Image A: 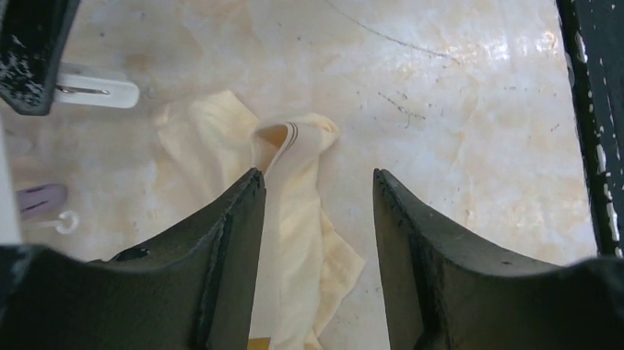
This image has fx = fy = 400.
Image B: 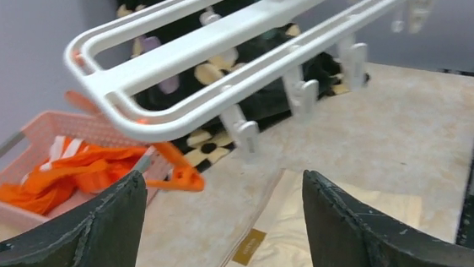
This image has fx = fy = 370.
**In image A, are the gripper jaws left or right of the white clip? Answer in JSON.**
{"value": "right"}

